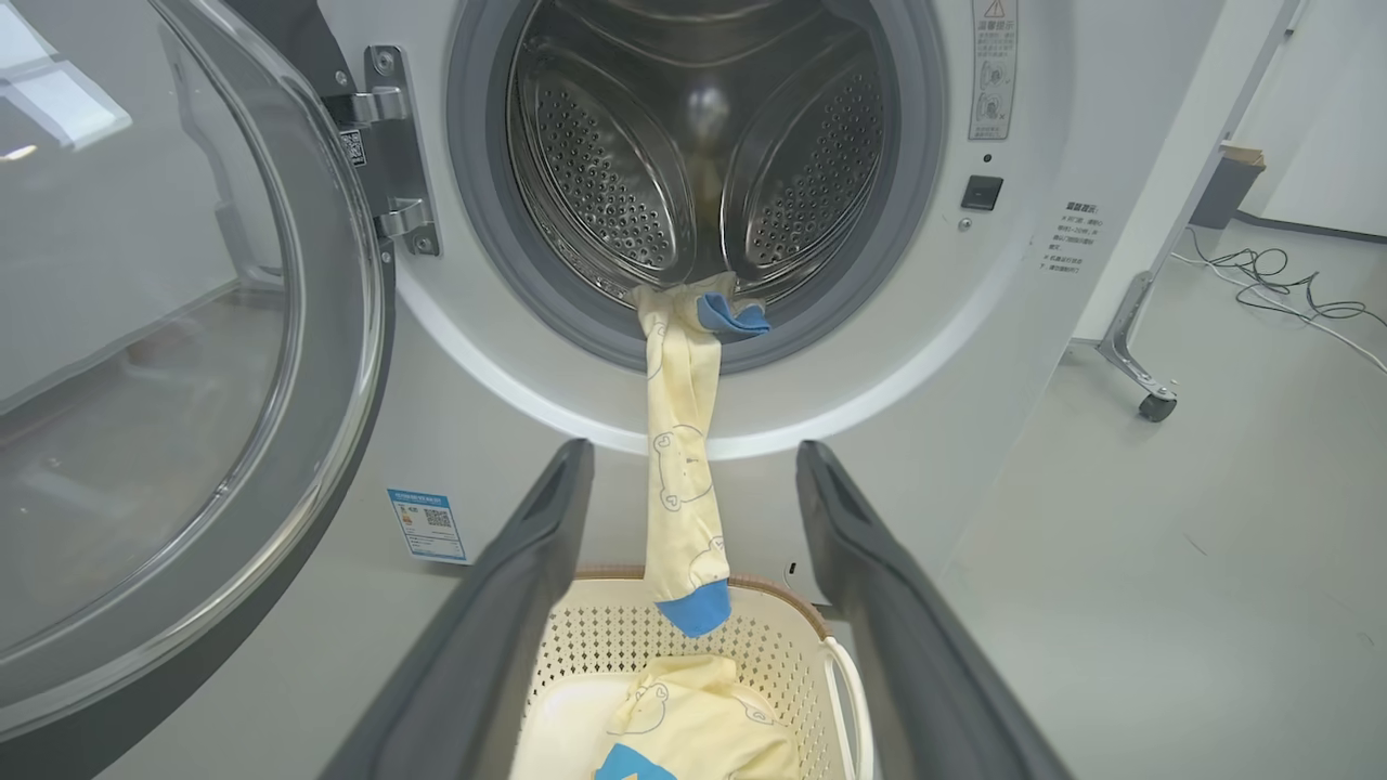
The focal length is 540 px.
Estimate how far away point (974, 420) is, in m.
0.424
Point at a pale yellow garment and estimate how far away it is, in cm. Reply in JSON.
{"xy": [686, 559], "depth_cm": 43.6}
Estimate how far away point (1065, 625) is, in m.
0.602
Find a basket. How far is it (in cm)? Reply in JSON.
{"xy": [609, 632], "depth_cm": 48.9}
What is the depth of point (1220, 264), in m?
1.765
